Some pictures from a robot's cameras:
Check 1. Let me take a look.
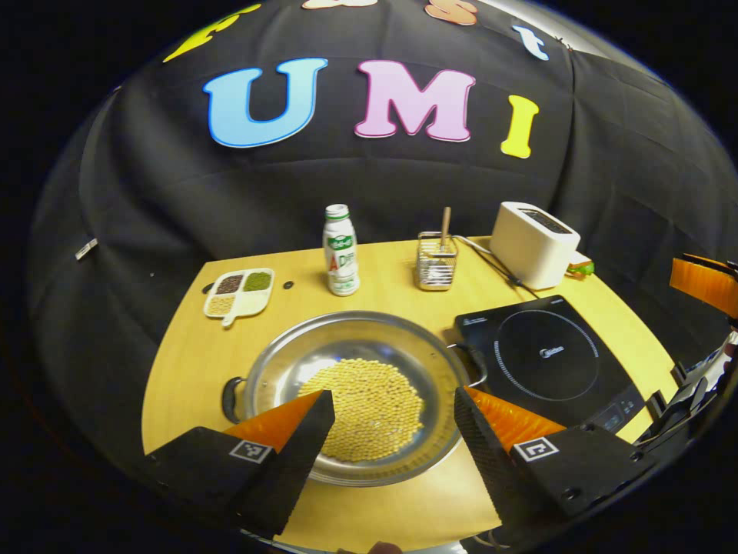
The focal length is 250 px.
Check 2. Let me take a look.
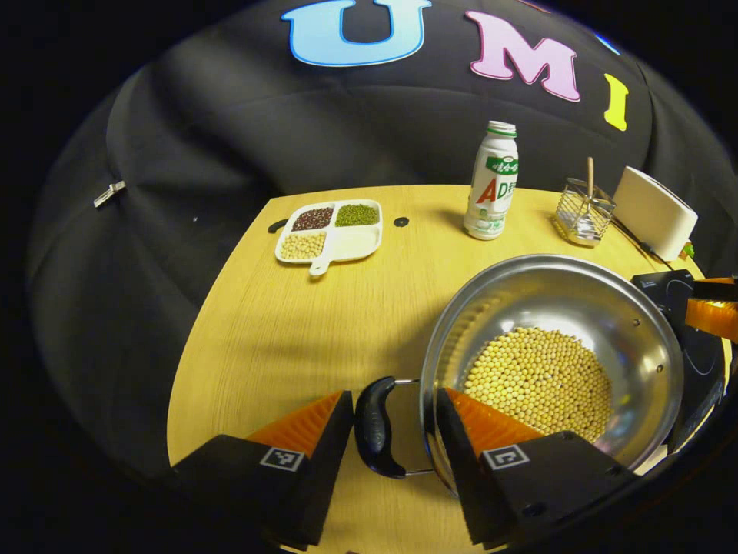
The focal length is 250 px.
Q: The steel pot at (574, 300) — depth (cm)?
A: It's about 19.2 centimeters away.
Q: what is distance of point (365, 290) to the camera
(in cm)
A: The depth is 29.1 centimeters.
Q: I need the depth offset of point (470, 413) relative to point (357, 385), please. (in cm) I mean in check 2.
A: -10.7 centimeters.
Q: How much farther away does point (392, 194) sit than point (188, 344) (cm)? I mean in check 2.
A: 23.0 centimeters farther.
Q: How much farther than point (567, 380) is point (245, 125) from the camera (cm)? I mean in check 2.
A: The gap is 21.7 centimeters.
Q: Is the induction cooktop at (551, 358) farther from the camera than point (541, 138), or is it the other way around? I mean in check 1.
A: Point (541, 138) is further.
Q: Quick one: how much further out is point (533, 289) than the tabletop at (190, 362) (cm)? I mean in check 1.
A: 13.9 centimeters more distance.
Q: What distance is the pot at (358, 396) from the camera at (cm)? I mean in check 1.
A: Approximately 31.7 centimeters.
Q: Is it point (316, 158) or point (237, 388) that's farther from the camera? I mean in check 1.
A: Farther: point (316, 158)
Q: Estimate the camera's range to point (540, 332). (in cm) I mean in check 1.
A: The depth is 32.0 centimeters.
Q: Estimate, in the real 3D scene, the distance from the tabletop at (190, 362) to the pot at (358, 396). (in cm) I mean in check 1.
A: That's roughly 32.8 centimeters.
